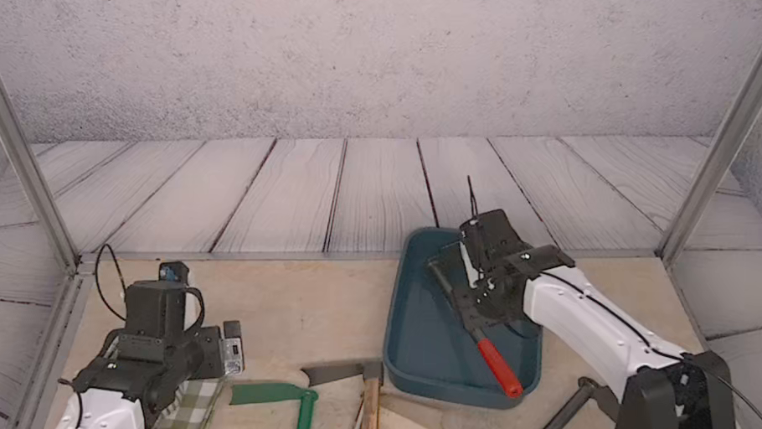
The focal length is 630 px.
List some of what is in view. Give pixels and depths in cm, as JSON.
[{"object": "wooden handled hoe", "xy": [326, 369], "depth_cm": 103.9}]
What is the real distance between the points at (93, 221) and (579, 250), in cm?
95.9
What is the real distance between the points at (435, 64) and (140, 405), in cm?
69.5
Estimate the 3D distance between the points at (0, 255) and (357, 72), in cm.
65.0
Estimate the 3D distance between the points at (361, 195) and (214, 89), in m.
0.320
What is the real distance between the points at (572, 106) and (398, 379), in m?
0.530
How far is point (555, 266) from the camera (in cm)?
70.8
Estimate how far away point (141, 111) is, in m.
1.038
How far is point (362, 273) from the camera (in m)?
1.216
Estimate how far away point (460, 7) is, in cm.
91.5
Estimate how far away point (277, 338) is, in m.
1.120
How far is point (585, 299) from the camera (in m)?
0.656
